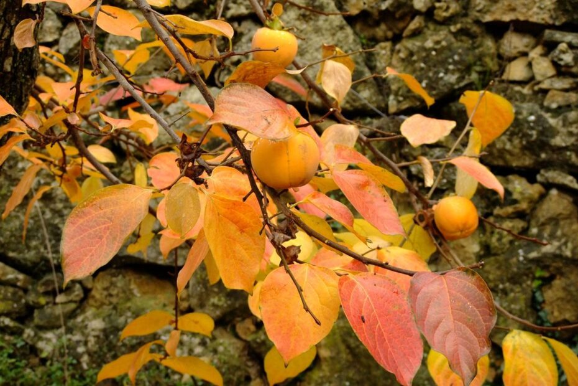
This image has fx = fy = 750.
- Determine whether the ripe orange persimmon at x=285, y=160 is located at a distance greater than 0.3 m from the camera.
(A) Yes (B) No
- A
